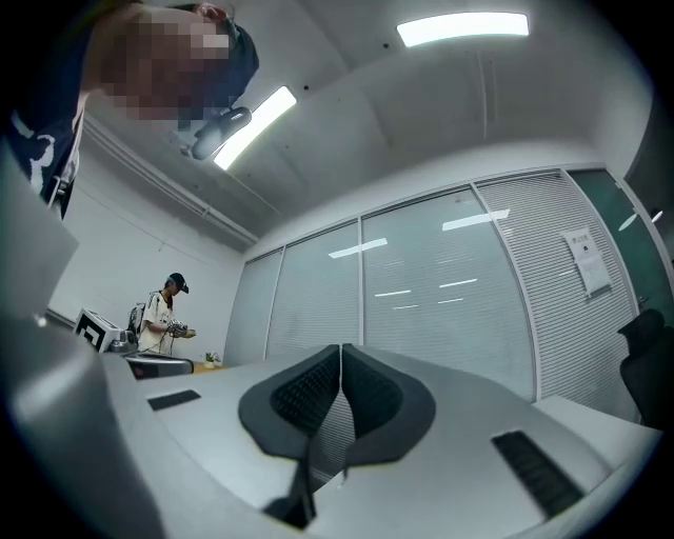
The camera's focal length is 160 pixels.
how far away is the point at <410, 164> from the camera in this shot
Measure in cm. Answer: 150.7 centimeters.
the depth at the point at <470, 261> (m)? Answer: 0.873 meters.
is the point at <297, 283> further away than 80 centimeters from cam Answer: Yes.
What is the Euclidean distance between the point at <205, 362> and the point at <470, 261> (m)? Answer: 2.517 meters.
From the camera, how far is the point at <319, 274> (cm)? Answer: 153.0 centimeters.
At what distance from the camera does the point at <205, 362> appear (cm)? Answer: 123.3 centimeters.
